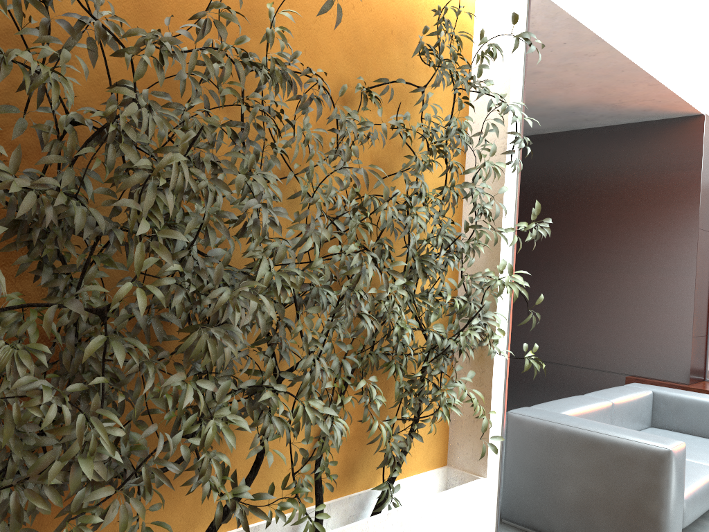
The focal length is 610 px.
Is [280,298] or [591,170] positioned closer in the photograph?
[280,298]

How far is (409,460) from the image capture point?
3.10 m

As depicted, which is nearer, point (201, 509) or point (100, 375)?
point (100, 375)

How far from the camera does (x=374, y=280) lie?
2.86 metres

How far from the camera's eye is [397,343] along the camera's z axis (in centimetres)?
270

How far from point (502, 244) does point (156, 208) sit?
1.97m

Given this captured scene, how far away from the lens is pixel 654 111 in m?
5.46

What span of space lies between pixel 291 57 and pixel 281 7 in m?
0.41

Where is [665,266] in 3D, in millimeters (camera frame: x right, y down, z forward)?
(2830, 3, 5595)

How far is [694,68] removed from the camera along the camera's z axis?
522 centimetres

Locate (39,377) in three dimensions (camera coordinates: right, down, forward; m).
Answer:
(-0.86, 0.30, 1.67)

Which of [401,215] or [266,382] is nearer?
[266,382]

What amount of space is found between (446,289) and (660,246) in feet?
11.5

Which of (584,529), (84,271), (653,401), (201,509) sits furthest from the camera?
(653,401)

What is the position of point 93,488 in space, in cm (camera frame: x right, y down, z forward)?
(-75, 64, 176)

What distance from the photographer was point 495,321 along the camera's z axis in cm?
316

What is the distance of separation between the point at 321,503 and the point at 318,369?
76 cm

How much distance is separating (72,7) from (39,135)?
47 centimetres

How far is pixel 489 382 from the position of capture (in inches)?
125

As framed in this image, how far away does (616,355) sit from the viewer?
5861 mm

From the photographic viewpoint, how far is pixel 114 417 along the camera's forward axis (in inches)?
56.8

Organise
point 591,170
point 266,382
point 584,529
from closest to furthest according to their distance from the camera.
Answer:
point 266,382 < point 584,529 < point 591,170

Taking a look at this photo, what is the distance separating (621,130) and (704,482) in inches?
143
